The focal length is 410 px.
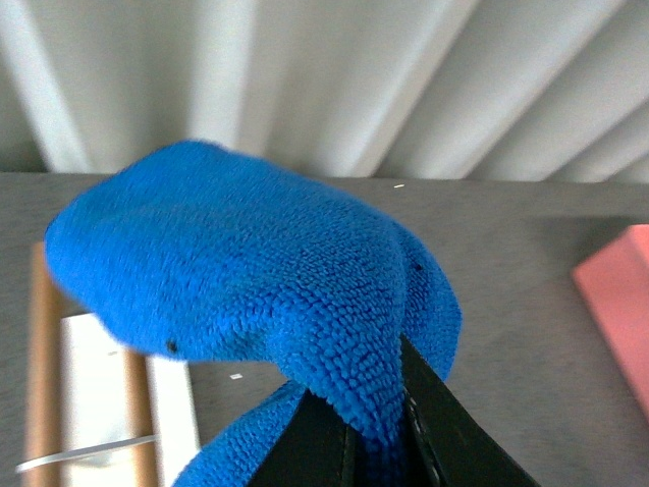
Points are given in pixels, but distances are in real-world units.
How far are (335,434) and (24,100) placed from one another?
0.439m

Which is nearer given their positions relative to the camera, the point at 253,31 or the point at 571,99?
the point at 253,31

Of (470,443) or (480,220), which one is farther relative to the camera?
(480,220)

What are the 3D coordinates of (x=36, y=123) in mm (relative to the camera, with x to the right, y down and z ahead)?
(-280, -116, 393)

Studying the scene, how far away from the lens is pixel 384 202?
0.535 metres

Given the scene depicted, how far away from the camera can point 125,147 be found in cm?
43.3

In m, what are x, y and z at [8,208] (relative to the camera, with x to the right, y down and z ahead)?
(-0.305, -0.034, 0.389)

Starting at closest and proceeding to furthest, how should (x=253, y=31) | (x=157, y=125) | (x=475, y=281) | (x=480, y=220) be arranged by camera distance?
(x=253, y=31)
(x=157, y=125)
(x=475, y=281)
(x=480, y=220)

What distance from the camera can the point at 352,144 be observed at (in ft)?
1.610

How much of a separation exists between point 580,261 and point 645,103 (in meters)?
0.228

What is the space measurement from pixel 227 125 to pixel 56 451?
319 mm

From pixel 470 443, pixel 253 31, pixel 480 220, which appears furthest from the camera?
pixel 480 220

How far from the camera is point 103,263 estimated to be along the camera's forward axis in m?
0.114

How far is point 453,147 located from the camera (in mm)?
537

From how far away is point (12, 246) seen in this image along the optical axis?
372 millimetres

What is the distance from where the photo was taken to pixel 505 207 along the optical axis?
1.961 ft

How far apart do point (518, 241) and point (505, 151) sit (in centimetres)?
14.5

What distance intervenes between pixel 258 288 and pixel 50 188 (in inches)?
16.85

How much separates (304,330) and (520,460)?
17.15 inches

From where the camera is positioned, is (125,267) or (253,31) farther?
(253,31)

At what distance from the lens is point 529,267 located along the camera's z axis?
1.787 ft

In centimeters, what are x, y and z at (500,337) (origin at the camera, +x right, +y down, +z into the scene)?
(20.6, 11.0, 47.1)

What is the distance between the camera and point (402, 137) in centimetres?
55.2
